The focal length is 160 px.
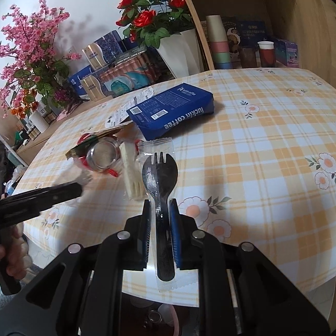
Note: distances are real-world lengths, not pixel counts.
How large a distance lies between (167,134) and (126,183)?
0.127m

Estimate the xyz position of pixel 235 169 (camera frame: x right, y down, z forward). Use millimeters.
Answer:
(88, 2, 195)

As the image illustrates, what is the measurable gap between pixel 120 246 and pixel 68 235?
0.674 feet

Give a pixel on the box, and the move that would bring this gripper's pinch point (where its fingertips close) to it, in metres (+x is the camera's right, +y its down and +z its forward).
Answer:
[172,111], offset (0.014, -0.130, 0.130)

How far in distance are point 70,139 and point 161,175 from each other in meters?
0.487

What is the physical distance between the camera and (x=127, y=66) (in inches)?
19.58

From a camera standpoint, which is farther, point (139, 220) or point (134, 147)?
point (134, 147)

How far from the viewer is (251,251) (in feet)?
0.211

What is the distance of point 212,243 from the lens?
0.239 ft

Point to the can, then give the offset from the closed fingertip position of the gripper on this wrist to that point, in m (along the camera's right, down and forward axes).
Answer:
(100, 158), offset (-0.108, -0.051, 0.121)

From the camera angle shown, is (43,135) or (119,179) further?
(43,135)

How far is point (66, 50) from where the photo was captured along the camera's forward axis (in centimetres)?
71.0

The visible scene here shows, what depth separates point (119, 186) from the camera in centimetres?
24.2

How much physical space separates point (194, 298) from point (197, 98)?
0.294 metres

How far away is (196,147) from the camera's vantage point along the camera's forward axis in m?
0.243

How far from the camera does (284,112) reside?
230 mm

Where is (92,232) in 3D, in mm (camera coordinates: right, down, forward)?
(-108, 93, 198)

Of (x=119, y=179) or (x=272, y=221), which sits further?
(x=119, y=179)

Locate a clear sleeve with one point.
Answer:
[159,175]

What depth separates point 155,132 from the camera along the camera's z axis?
25.3 cm
